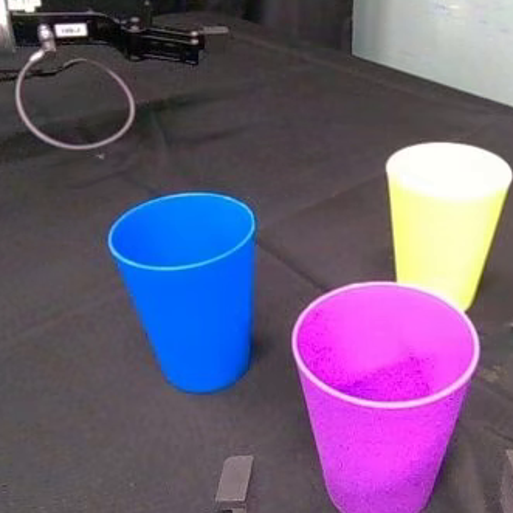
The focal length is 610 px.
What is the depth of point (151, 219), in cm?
28.8
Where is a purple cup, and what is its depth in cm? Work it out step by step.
Location: (385, 352)
Edges: (331, 498), (406, 285)
Size in pixels = sqrt((406 - 331)**2 + (498 - 285)**2) = 226 px
Real size ~ 8.9 cm
Distance = focal length * real size / size in pixels = 610 * 8.9 / 226 = 24.0 cm
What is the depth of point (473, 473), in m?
0.26
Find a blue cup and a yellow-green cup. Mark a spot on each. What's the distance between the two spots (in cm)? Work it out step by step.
Blue cup: pixel (182, 247), depth ~ 30.5 cm
Yellow-green cup: pixel (453, 236), depth ~ 30.3 cm
Difference in the image plane ~ 13.5 cm
Depth difference = 30.5 - 30.3 = 0.2 cm
Straight-line distance = sqrt(difference in the image plane**2 + depth difference**2) = sqrt(13.5**2 + 0.2**2) = 13.5 cm
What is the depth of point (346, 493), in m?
0.23
